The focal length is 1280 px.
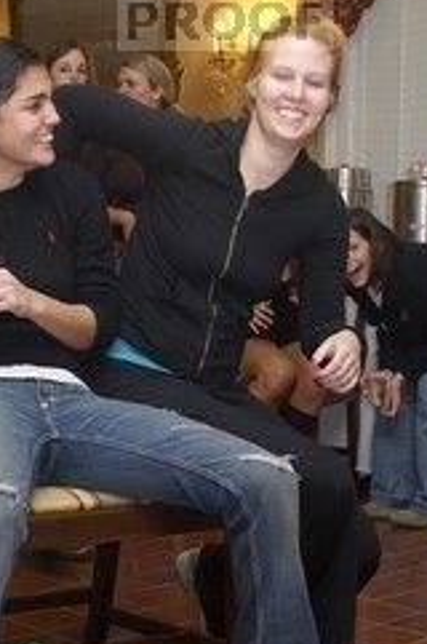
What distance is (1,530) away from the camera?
1.81m

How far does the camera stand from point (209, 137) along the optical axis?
2.32 m

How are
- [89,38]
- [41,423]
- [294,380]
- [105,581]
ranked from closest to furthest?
1. [41,423]
2. [105,581]
3. [294,380]
4. [89,38]

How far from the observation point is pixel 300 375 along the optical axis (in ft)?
13.1

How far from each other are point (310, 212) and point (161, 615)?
3.91ft

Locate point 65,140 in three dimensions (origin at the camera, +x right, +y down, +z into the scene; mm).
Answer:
(-261, -319, 2275)

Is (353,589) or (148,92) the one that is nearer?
(353,589)

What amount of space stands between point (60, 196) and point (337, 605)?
2.82 feet

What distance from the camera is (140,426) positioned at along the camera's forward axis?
2096 millimetres

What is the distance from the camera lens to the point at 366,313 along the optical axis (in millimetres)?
4273

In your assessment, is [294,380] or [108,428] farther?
[294,380]

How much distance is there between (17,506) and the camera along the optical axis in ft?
6.04

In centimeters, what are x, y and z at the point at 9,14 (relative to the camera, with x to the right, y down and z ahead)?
(-120, -181, 766)

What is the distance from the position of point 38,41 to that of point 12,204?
5.42 metres

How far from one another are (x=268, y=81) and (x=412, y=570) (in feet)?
5.72

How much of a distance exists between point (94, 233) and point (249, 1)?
168 inches

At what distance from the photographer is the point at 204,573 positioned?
259 cm

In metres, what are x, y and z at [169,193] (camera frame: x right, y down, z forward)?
(-0.08, -0.23, 2.34)

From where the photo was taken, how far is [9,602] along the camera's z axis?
231 cm

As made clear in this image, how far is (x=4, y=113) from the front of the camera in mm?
2105

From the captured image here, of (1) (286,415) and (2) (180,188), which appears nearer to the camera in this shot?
(2) (180,188)

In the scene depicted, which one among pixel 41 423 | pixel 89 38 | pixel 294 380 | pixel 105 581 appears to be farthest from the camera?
pixel 89 38

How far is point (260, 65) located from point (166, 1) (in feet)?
14.8
